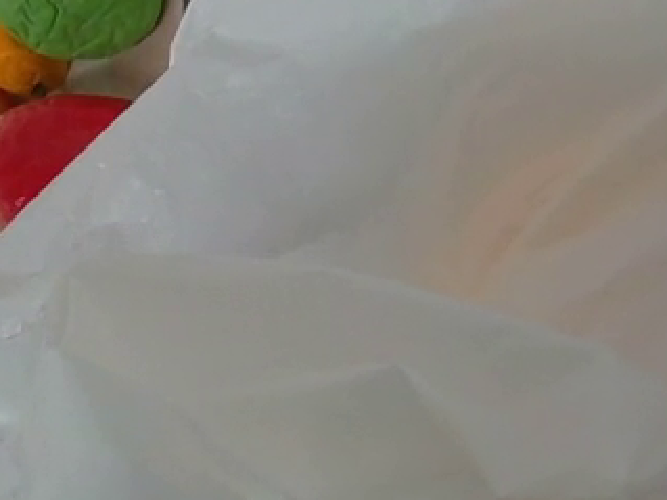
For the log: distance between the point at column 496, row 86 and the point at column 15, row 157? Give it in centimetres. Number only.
17.4
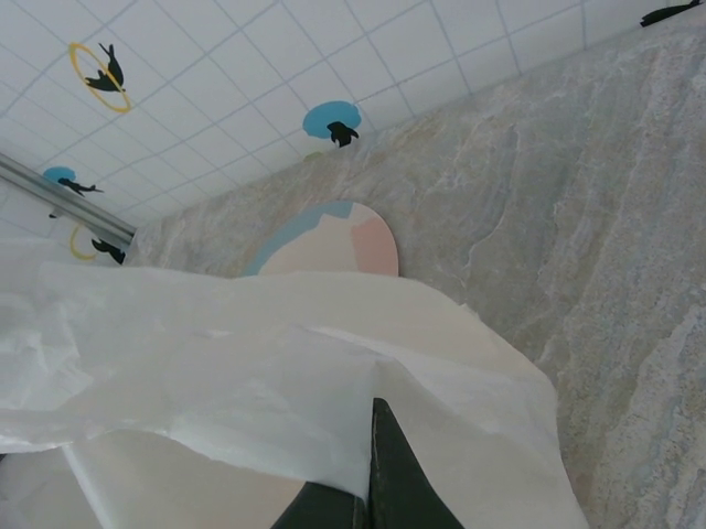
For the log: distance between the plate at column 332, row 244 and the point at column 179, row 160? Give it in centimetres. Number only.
35.8
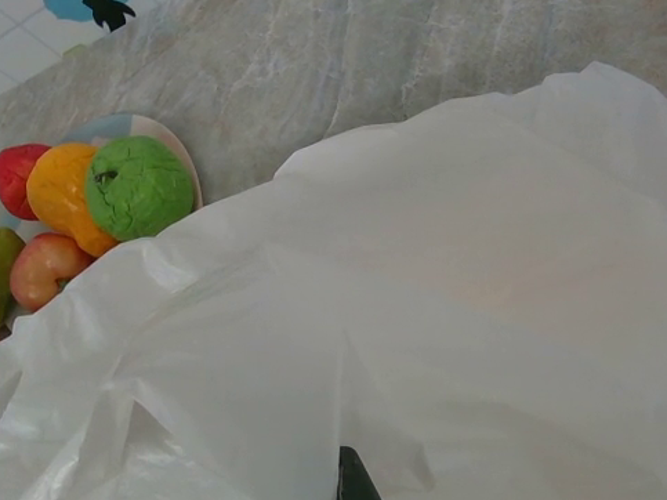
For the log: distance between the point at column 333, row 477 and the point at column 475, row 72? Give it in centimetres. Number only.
29.7
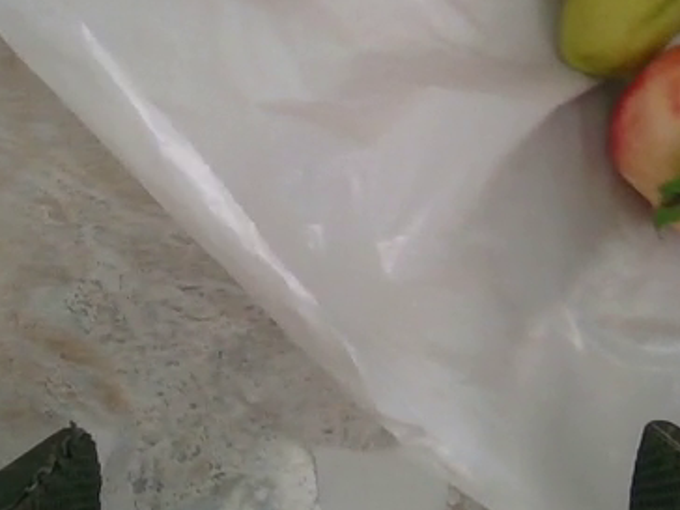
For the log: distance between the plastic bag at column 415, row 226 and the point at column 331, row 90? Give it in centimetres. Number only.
4.3
